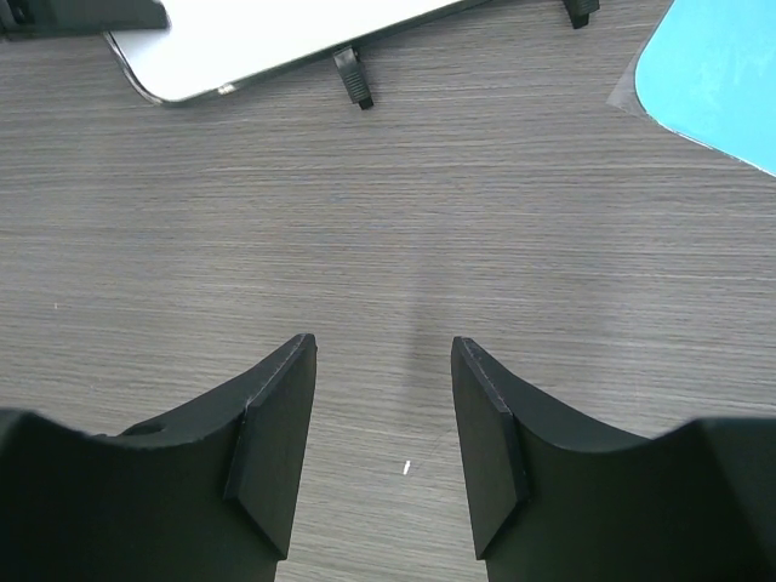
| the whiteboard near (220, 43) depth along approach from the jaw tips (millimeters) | 217 |
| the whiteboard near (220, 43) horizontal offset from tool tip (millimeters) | left 102 |
